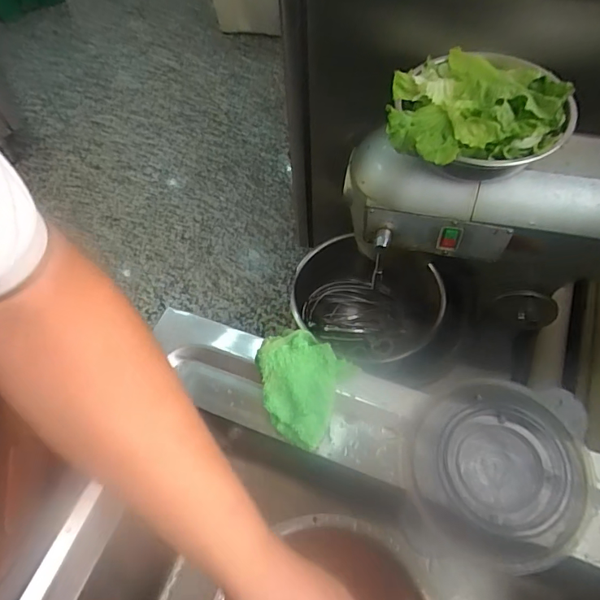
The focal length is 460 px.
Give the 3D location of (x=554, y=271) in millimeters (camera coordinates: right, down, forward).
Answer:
(434, -49, 783)

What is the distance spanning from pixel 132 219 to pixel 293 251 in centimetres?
63.6

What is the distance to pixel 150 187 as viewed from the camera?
68.77 inches

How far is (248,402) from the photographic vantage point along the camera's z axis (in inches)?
20.12

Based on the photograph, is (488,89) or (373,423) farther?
(488,89)

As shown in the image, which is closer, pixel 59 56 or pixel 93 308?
pixel 93 308

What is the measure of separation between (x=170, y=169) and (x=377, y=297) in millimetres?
1053

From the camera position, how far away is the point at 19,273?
0.797ft

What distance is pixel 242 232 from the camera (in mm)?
1643

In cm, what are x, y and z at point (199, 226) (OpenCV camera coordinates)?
(-36.3, -26.6, 166.2)

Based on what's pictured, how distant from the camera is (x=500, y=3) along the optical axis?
970 millimetres

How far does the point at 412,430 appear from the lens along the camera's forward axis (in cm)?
48.5

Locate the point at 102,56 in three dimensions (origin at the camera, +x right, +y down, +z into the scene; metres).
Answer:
(-0.950, -1.168, 2.205)

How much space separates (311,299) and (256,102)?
47.42 inches

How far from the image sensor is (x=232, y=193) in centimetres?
172.8

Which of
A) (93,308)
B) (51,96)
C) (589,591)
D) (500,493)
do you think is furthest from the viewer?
(51,96)

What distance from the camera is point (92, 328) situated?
0.268 metres

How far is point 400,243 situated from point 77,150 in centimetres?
163.9

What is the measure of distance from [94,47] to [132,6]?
370mm

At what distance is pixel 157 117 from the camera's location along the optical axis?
77.31 inches

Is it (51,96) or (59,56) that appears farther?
(59,56)

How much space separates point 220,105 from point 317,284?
1195mm

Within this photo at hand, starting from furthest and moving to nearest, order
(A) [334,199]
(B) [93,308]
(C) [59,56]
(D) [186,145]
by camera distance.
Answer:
1. (C) [59,56]
2. (D) [186,145]
3. (A) [334,199]
4. (B) [93,308]
